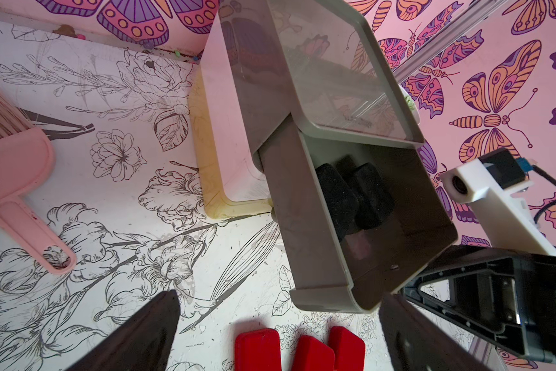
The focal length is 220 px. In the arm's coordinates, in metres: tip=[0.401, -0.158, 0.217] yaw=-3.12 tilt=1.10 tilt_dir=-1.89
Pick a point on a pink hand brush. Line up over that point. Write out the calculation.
Pink hand brush: pixel (25, 139)
Spot straight below the gripper: (182, 312)
Offset right in the picture ≈ -0.183 m
Offset up in the picture ≈ 0.141 m
Picture right, in the arm's axes = (cos(yaw), sin(yaw)) = (cos(-3.12), sin(-3.12)) = (-1.000, -0.022)
Picture up, in the arm's axes = (-sin(yaw), cos(yaw)) = (0.022, -1.000)
Move = offset right · picture right + offset up · picture up = -0.183 · (-1.000, -0.022) + 0.141 · (0.022, -1.000) = (0.186, -0.137) m
New position = tip + move = (0.401, -0.158) + (0.186, -0.137) = (0.587, -0.295) m
Distance to move = √(0.186² + (-0.137)²) = 0.231 m
Lined up before the move (within 0.02 m)? 0.231 ≥ 0.02, so no
